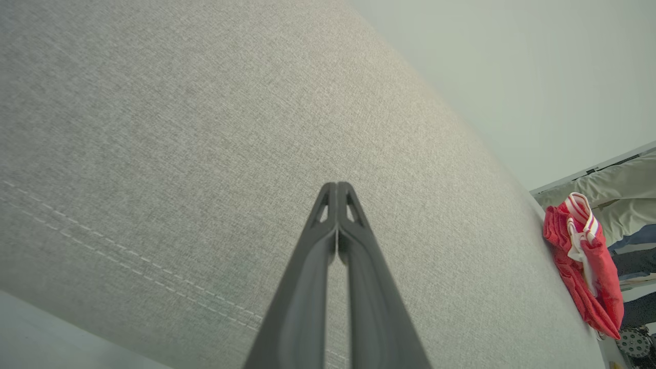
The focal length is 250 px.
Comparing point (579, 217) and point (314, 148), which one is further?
point (579, 217)

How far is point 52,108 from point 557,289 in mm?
564

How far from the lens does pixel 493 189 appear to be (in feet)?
1.124

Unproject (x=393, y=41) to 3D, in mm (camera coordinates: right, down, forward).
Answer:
(180, -369, 670)

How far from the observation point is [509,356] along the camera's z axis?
23.5 centimetres

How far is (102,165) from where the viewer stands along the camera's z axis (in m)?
0.123

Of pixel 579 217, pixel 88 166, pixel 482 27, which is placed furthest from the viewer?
pixel 482 27

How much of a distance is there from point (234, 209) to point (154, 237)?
0.043 meters

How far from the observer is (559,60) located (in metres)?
0.590

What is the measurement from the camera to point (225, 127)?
15.5 centimetres

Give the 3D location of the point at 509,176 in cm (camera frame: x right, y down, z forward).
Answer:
(33.5, -0.2, 45.0)

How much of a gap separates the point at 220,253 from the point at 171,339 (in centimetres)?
6.1

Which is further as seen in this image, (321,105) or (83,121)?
(321,105)

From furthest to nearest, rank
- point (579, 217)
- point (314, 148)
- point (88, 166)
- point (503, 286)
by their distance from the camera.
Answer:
1. point (579, 217)
2. point (503, 286)
3. point (314, 148)
4. point (88, 166)

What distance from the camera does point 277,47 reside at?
0.663 feet

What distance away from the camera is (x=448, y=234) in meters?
0.235

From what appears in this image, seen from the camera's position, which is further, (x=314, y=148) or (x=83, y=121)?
(x=314, y=148)

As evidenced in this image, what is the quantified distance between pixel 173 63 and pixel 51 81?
0.196ft

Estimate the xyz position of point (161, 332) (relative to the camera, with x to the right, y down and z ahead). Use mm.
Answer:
(-97, 91, 142)

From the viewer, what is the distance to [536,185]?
838mm

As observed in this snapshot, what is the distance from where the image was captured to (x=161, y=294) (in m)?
0.133

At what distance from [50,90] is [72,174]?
0.144ft

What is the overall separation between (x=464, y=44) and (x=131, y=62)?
0.734 meters
